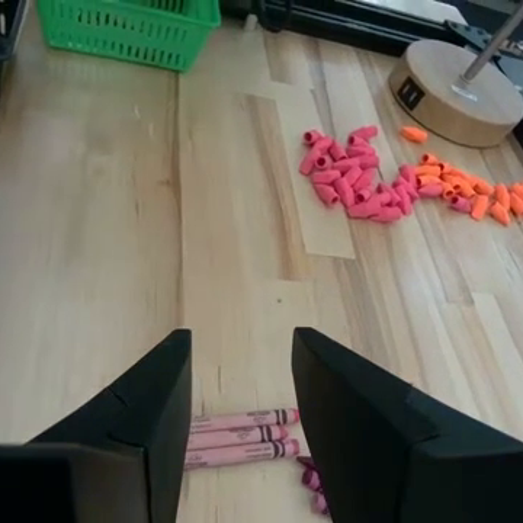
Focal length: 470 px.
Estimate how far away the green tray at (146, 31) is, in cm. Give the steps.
Physical size ≈ 13.6 cm
Opposite edges: (45, 35), (208, 35)
Apparent size = 208 − 45 = 163 px
Depth = focal length × physical size ÷ apparent size = 470 × 13.6 ÷ 163 = 39.2 cm
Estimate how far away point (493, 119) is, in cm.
46.3
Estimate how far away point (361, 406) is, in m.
0.072
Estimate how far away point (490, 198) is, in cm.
43.5
